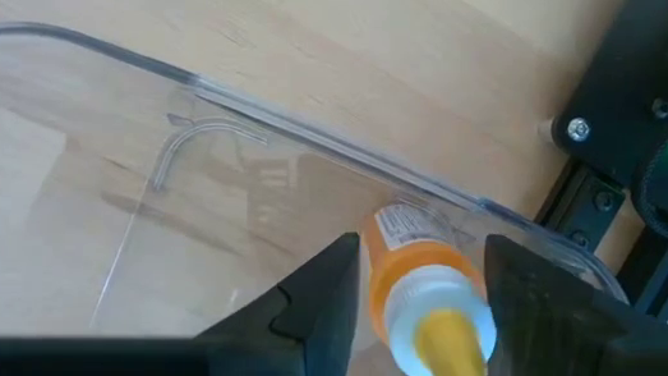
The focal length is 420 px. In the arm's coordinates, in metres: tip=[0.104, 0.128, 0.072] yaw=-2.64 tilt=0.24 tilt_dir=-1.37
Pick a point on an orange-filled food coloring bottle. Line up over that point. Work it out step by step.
Orange-filled food coloring bottle: at (415, 267)
Going straight down, the gripper lands at: (421, 237)
Gap right in the picture ≈ -0.003 m
Gap up in the picture ≈ -0.006 m
Picture right, in the arm's axes = (cos(yaw), sin(yaw)) = (cos(-2.64), sin(-2.64)) = (-0.877, -0.481)
Picture up, in the arm's axes = (-sin(yaw), cos(yaw)) = (0.481, -0.877)
Move = gap right × picture right + gap up × picture up = -0.003 × (-0.877, -0.481) + (-0.006) × (0.481, -0.877) = (0.000, 0.007) m
New position = tip + move = (0.104, 0.128) + (0.000, 0.007) = (0.104, 0.135) m
Length of the move = √(0.000² + 0.007²) = 0.007 m
Already lined up (within 0.02 m)? 0.007 < 0.02, so yes
